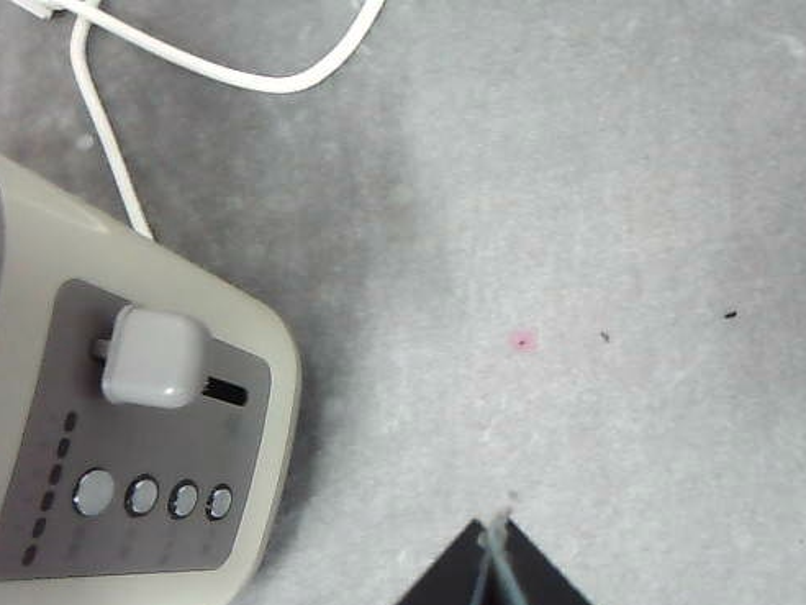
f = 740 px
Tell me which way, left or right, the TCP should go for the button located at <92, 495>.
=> I'm going with left.
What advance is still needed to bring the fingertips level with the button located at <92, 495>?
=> Approx. 7.7 centimetres.
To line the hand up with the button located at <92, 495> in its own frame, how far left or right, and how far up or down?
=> The gripper should go 12.1 centimetres to the left and 3.5 centimetres down.
